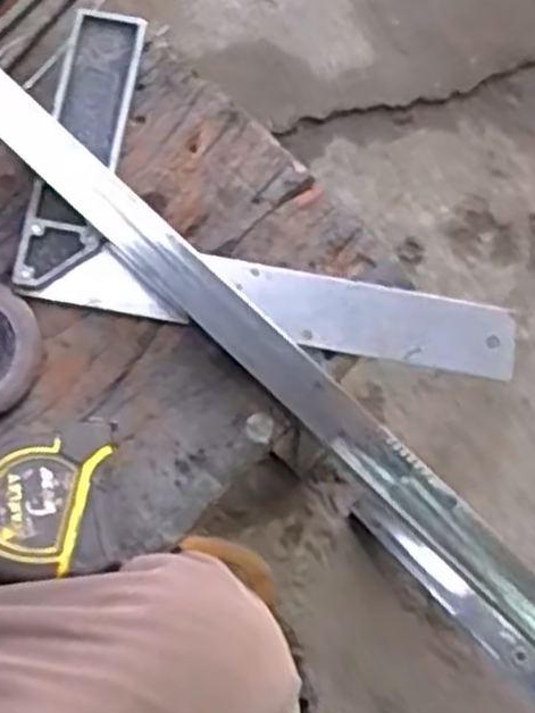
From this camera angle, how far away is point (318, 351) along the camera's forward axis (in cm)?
53.3

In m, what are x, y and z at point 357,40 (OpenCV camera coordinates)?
(0.104, -0.365, 1.000)

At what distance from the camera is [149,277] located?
20.38 inches

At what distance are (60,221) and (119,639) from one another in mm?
238

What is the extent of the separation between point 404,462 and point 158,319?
0.529 ft

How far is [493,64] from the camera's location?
40.27 inches

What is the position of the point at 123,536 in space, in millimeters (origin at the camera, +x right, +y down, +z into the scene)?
(-81, 99, 508)

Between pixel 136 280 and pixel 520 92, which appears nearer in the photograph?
pixel 136 280

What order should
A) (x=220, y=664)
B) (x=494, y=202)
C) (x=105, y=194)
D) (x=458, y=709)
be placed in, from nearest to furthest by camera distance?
1. (x=220, y=664)
2. (x=105, y=194)
3. (x=458, y=709)
4. (x=494, y=202)

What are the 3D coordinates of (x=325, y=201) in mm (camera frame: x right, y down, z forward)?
(36, -97, 547)

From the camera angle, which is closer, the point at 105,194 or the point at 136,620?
the point at 136,620

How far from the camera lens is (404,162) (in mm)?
997

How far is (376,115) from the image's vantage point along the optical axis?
3.284 feet

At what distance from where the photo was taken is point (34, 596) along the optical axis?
0.441 metres

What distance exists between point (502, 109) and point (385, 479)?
0.652m

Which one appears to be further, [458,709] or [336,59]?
[336,59]

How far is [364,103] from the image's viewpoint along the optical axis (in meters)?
1.000

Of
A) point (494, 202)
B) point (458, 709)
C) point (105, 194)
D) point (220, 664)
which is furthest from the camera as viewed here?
point (494, 202)

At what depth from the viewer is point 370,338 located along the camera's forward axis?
1.759 feet

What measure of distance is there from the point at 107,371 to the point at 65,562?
0.378ft

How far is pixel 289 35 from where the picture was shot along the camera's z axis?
100.1 centimetres

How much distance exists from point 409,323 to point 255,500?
42.2 cm

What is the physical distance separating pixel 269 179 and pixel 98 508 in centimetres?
22.3
